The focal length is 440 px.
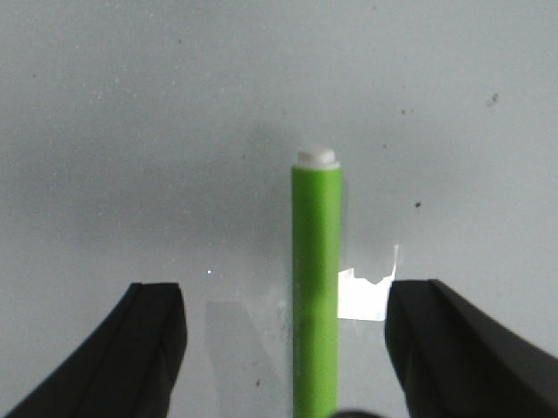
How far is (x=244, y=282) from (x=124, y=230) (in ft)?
0.153

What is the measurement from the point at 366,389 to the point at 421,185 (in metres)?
0.081

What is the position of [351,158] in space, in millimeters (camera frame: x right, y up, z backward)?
(25, 18, -153)

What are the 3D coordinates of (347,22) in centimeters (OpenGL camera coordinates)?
(2.3, 6.1, -14.4)

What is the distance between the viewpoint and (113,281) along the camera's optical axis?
0.526 ft

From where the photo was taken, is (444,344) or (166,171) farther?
(166,171)

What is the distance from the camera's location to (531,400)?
0.068 metres

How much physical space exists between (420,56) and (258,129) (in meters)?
0.059

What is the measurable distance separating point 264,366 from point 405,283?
8.2cm

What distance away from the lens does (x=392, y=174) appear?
0.154 metres

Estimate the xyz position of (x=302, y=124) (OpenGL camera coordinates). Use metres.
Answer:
(0.008, 0.029, -0.150)

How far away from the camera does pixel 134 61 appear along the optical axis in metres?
0.145

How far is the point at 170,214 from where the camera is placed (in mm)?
156

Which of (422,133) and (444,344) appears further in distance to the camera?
(422,133)

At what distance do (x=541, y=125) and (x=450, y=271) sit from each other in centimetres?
5.9

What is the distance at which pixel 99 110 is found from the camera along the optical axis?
0.148 m

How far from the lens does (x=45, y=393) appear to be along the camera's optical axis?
0.073 meters

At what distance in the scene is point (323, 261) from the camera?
0.154m

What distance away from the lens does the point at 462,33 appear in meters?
0.145

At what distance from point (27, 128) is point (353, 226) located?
0.117 meters

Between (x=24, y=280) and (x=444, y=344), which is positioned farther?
(x=24, y=280)
